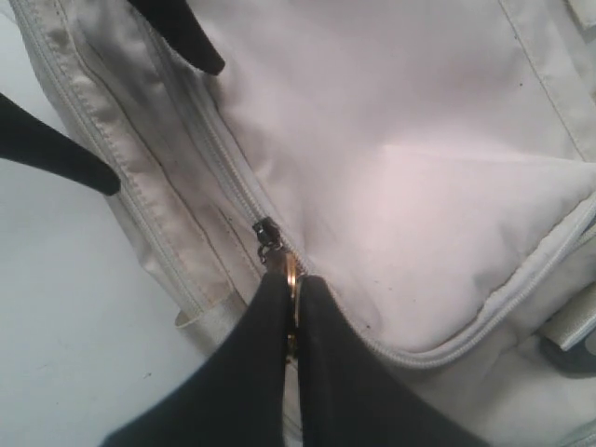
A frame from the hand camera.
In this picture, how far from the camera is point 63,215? Depth: 33.9 centimetres.
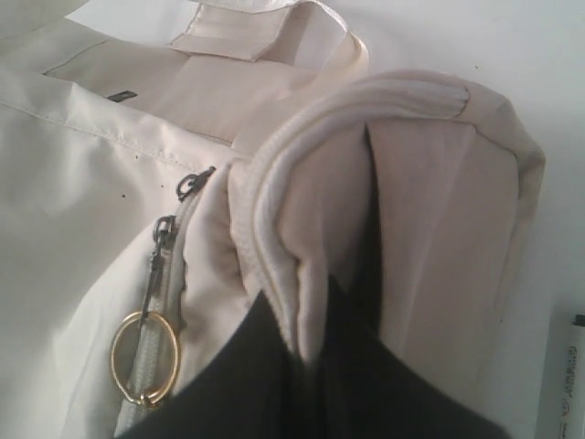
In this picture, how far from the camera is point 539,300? Depth: 23.8 centimetres.
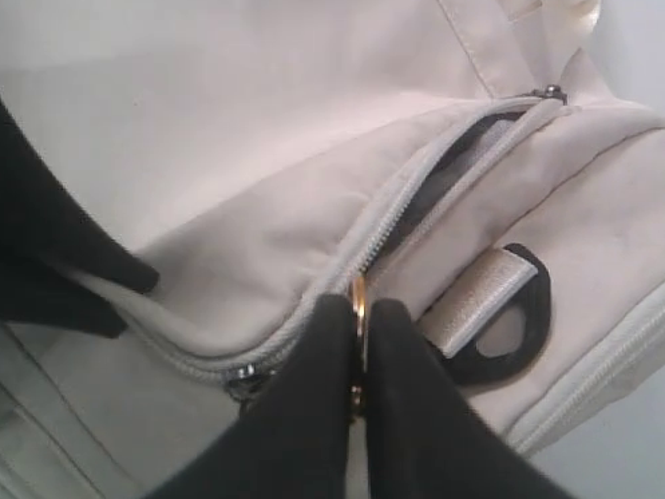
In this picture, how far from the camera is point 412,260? Depth: 19.0 centimetres.
